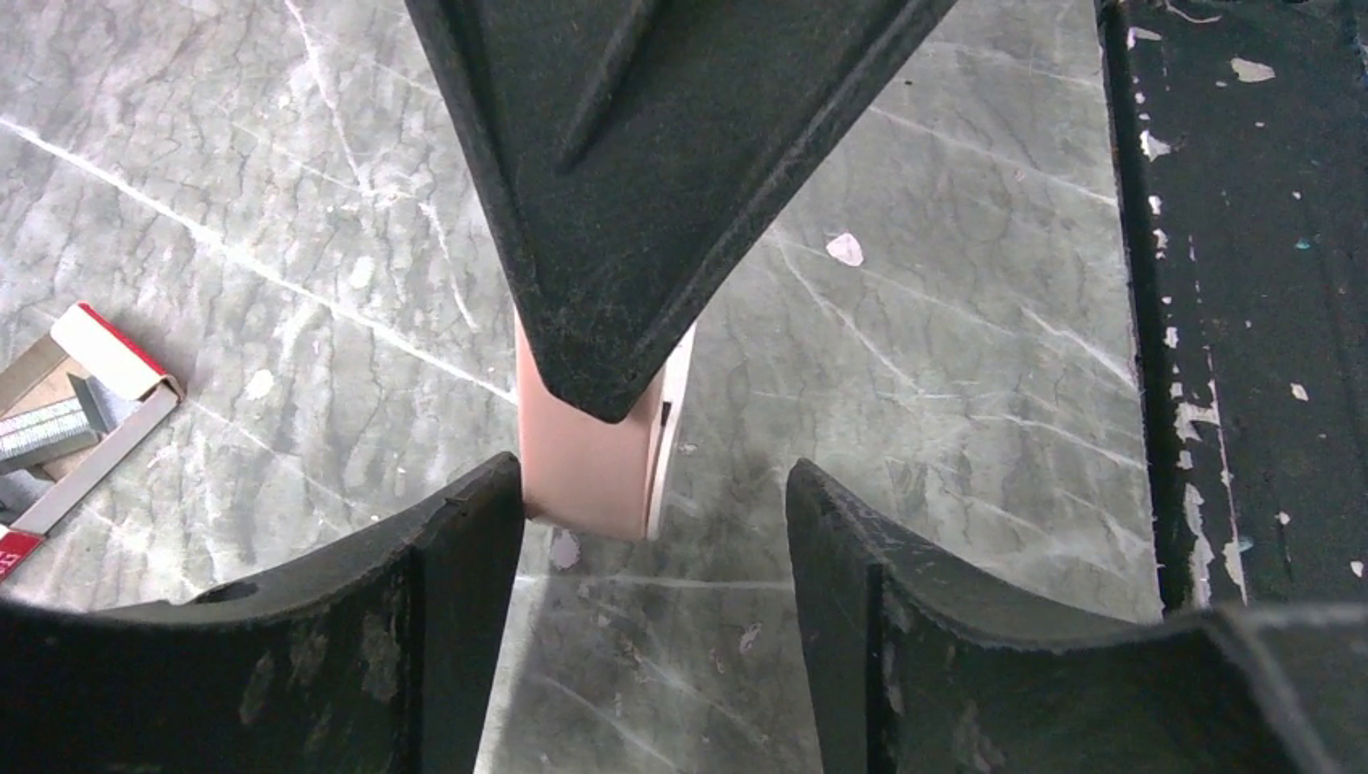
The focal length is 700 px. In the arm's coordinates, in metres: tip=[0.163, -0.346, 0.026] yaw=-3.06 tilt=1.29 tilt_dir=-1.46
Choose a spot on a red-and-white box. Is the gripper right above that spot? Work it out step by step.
Red-and-white box: at (83, 347)
Going straight down, the gripper lands at: (653, 473)
Error right in the picture ≈ -0.152 m
Error up in the picture ≈ 0.036 m
Picture right, in the arm's axes = (cos(yaw), sin(yaw)) = (cos(-3.06), sin(-3.06)) = (-0.997, -0.082)
Picture up, in the arm's axes = (-sin(yaw), cos(yaw)) = (0.082, -0.997)
Move = error right × picture right + error up × picture up = -0.152 × (-0.997, -0.082) + 0.036 × (0.082, -0.997) = (0.154, -0.023) m
Goal = tip + move = (0.163, -0.346) + (0.154, -0.023) = (0.317, -0.369) m
Length of the move = √(0.154² + (-0.023)²) = 0.156 m
Lined up (within 0.02 m)? 0.156 ≥ 0.02, so no
